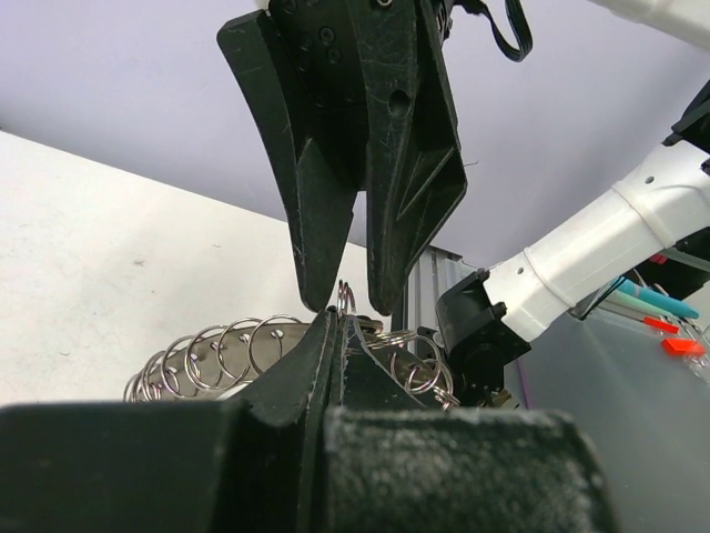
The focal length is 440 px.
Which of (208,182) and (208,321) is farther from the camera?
(208,182)

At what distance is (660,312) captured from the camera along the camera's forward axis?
0.81 m

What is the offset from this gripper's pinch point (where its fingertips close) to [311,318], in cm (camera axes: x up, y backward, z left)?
(-4.0, -38.5, 4.6)

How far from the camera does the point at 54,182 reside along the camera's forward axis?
22.93 inches

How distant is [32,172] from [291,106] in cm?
58.0

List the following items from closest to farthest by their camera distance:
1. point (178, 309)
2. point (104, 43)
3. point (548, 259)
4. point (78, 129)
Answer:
point (548, 259) → point (178, 309) → point (104, 43) → point (78, 129)

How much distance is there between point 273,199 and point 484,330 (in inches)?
17.44

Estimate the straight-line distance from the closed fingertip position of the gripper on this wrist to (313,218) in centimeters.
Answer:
5.5

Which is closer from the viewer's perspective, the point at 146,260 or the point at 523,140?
the point at 146,260

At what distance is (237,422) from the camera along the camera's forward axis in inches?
1.50

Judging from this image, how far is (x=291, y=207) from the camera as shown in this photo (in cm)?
18.5

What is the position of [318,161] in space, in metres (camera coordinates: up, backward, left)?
(0.048, -0.189, 0.015)

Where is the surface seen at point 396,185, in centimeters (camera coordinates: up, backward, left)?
(3.3, -16.7, -1.7)

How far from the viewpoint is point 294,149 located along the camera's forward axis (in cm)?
18.0

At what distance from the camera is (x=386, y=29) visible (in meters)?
0.15

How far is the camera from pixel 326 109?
192 millimetres

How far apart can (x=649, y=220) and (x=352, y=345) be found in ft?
1.06

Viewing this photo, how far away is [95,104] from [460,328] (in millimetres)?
627

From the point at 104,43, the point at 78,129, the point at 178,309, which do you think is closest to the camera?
the point at 178,309

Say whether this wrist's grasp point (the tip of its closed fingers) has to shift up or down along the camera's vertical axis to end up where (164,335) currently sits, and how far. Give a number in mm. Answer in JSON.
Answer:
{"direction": "down", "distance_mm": 49}

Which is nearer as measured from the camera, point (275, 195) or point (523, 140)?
point (523, 140)

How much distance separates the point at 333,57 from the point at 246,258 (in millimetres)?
435

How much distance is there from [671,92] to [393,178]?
586 mm

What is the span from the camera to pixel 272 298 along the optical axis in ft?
1.77

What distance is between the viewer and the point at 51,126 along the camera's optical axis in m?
0.68

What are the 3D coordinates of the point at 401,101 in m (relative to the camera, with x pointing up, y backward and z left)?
(0.062, -0.160, -0.018)

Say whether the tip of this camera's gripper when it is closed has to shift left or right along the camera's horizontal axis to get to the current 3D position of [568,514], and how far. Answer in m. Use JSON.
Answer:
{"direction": "right", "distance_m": 0.019}
